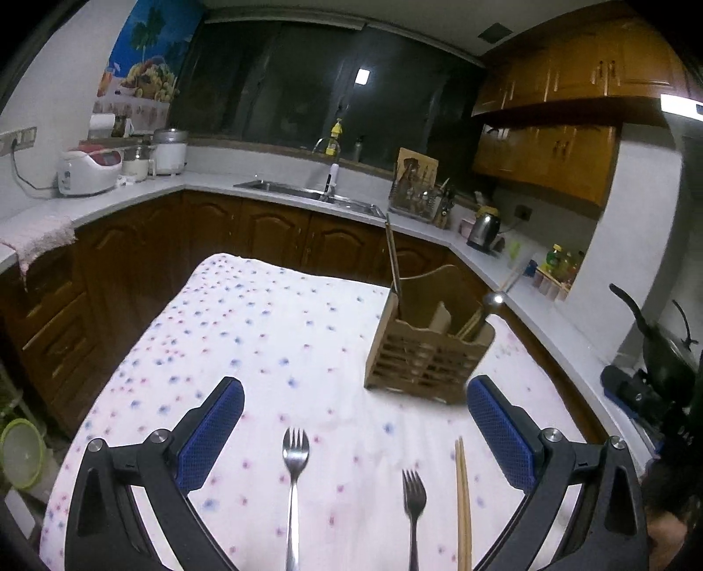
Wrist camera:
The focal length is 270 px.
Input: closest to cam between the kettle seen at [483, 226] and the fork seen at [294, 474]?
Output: The fork
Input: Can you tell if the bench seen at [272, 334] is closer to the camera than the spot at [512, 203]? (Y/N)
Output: Y
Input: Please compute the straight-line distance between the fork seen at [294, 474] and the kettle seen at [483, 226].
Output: Roughly 60.9 in
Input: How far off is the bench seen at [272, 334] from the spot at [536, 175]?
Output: Roughly 56.0 in
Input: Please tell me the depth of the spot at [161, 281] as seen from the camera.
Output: Roughly 45.9 in
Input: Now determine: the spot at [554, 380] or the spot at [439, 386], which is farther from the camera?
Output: The spot at [554, 380]
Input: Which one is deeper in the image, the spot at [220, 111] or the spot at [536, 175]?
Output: The spot at [220, 111]
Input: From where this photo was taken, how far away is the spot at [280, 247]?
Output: Roughly 52.6 in
